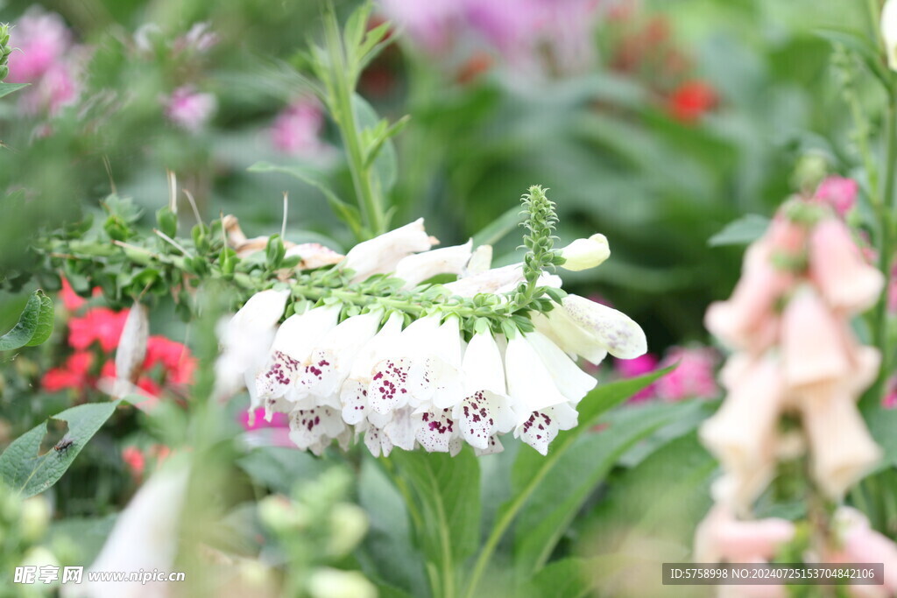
distance the bell-shaped white flower at (483,394) and the green leaf at (573,480)

They're about 14.2 centimeters apart.

How about the green leaf at (573,480), does it exceed 8 centimeters across?

no

What's your best estimate of how long the bell-shaped white flower at (483,394) is?

It's 4.9 centimeters long.

If I'm looking through this camera, how far away is the bell-shaped white flower at (483,394)?

Maybe 56.5 centimeters.

